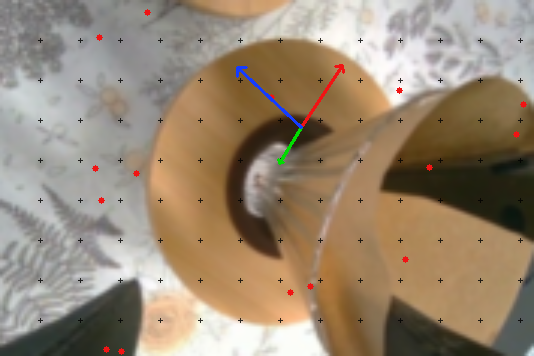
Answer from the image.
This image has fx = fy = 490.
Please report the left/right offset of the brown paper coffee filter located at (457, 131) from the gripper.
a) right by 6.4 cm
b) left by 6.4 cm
a
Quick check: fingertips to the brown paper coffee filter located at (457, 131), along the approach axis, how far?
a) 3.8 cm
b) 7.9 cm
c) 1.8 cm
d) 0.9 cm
a
